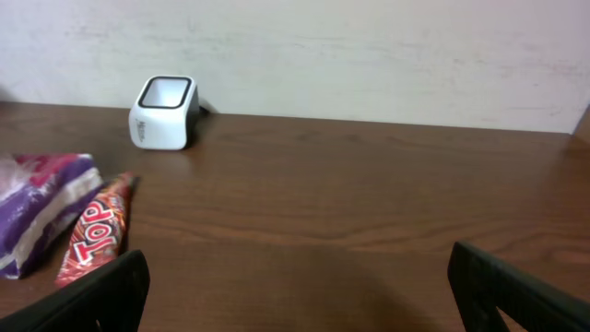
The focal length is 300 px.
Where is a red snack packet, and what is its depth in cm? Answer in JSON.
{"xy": [101, 226], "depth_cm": 30.4}
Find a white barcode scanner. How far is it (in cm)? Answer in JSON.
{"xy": [164, 110], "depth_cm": 45.6}
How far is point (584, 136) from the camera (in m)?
0.585
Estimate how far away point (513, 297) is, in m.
0.069
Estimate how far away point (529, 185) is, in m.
0.437
